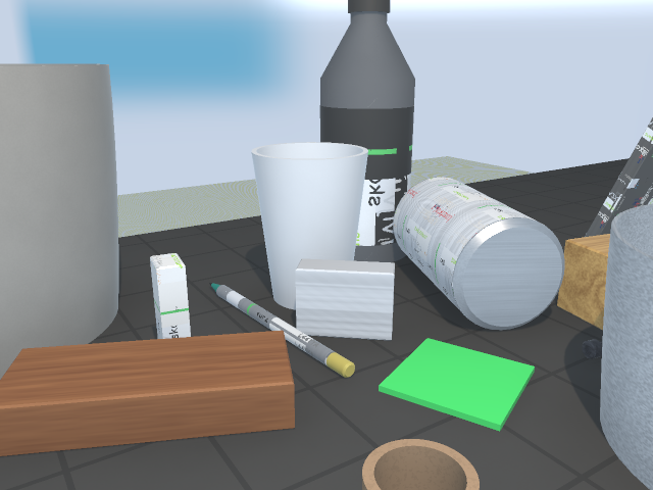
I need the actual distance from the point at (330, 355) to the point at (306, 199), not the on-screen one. Approximately 9.0 cm.
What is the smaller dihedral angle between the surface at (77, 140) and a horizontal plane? Approximately 88 degrees.
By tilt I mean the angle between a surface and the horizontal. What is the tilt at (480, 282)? Approximately 90 degrees.
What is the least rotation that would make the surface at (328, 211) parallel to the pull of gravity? Approximately 6 degrees.
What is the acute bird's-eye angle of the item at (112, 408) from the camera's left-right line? Approximately 9 degrees.
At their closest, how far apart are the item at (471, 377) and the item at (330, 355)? Approximately 1.6 cm.
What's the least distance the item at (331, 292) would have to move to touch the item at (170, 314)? Approximately 6.0 cm.
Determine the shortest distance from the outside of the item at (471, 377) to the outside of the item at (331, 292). Approximately 1.7 cm.
